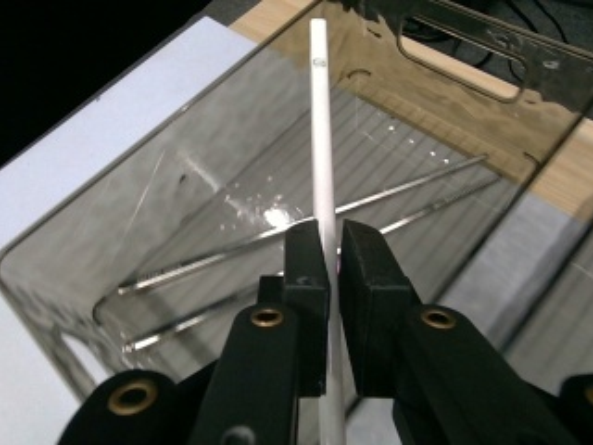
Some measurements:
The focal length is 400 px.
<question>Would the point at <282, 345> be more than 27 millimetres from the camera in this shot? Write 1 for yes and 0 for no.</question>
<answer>1</answer>
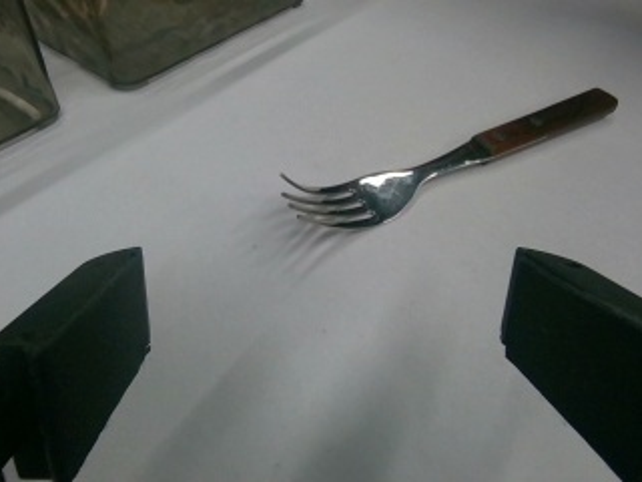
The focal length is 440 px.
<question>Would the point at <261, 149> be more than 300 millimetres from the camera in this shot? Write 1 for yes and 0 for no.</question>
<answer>0</answer>
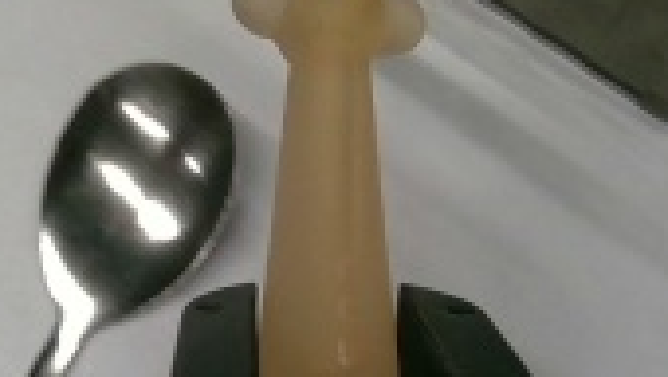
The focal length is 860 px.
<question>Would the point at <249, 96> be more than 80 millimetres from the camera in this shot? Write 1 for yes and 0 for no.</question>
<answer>1</answer>
